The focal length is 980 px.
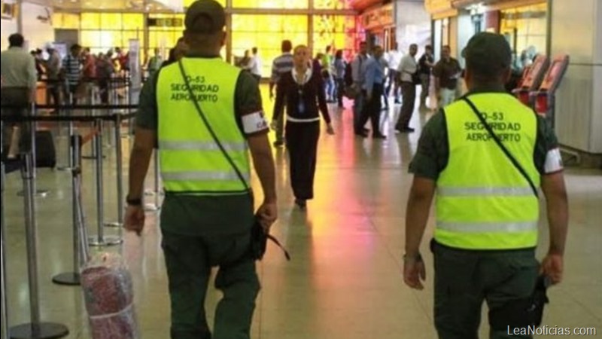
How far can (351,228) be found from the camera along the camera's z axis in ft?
30.5

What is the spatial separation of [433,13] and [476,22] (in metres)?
4.65

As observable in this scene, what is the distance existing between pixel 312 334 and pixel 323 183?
6673 mm

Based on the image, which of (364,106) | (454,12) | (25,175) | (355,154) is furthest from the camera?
(454,12)

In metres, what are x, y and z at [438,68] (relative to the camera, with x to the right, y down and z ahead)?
(2.80, -2.06, 20.00)

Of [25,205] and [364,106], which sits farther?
[364,106]

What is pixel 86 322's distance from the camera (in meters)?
6.11

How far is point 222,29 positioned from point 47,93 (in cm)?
1910

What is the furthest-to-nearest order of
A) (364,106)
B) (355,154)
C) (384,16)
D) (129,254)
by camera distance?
(384,16), (364,106), (355,154), (129,254)

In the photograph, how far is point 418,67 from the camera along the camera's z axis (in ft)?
74.0

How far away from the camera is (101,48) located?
180ft

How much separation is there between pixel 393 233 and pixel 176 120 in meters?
4.97

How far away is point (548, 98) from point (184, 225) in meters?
11.0

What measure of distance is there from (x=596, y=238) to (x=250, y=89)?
17.8 feet

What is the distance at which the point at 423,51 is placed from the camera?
33.6 metres

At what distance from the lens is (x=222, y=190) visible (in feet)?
14.3

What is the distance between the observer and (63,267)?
7641 mm

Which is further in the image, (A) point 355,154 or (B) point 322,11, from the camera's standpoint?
(B) point 322,11

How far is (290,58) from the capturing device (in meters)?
14.6

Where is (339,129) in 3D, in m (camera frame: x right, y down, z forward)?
(0.83, -0.84, 20.94)

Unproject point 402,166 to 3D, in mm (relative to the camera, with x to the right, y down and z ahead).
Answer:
(1476, -38, 14203)

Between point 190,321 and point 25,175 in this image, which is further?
point 25,175

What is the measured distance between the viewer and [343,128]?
21328 millimetres
